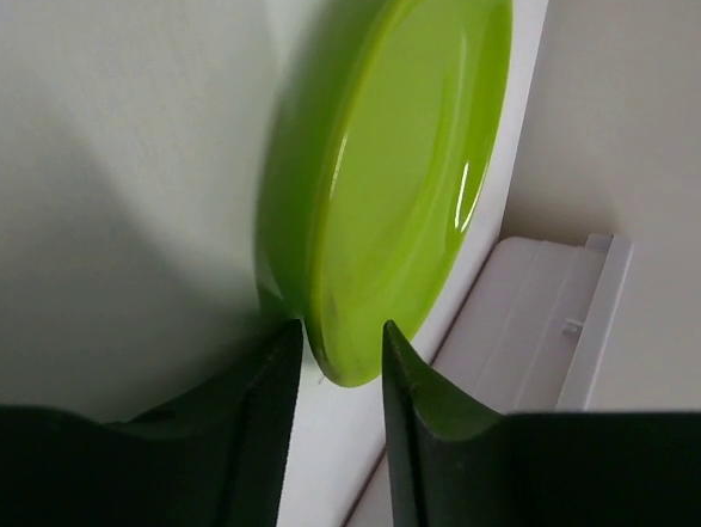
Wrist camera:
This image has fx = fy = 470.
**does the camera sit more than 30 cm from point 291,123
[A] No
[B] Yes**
A

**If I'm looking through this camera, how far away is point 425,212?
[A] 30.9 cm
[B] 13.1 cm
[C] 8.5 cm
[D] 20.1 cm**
D

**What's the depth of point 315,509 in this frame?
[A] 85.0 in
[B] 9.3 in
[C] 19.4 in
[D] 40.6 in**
B

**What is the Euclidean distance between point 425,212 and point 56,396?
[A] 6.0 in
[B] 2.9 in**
A

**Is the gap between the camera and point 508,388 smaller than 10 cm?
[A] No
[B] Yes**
A

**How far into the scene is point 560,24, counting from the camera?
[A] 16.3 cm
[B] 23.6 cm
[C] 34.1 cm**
C

